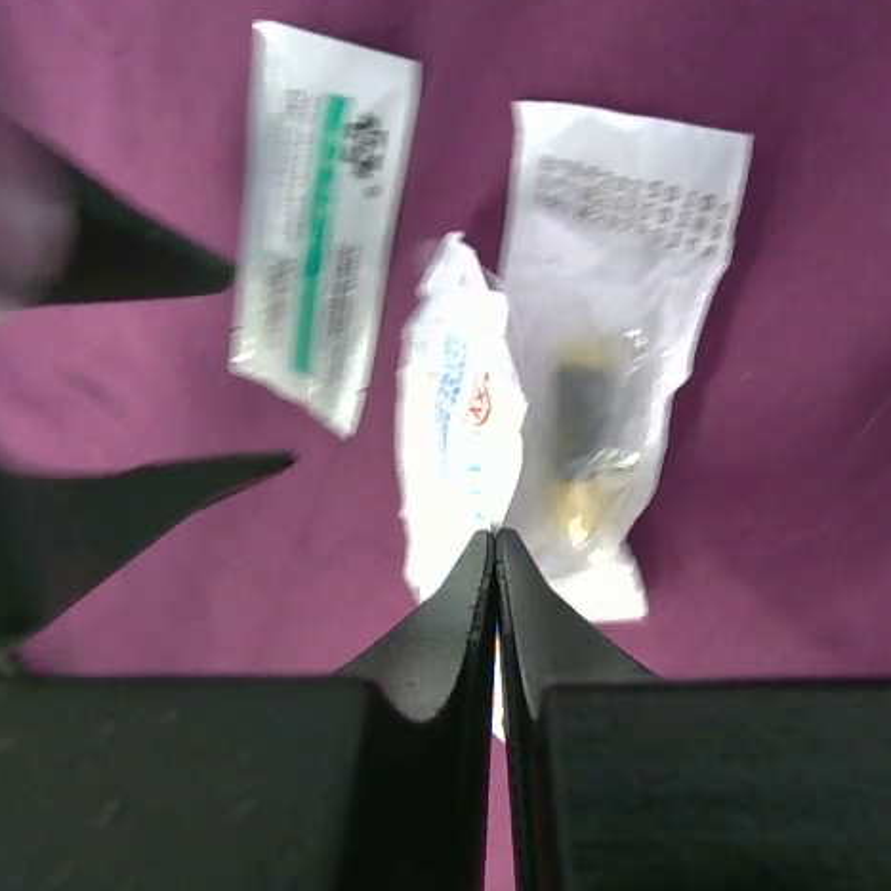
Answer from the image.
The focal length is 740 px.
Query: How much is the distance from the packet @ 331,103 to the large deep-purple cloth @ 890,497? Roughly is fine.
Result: 0.15 metres.
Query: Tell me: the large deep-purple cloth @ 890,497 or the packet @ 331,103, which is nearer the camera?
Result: The large deep-purple cloth.
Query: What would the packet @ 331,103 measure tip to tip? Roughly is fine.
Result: 0.09 metres.
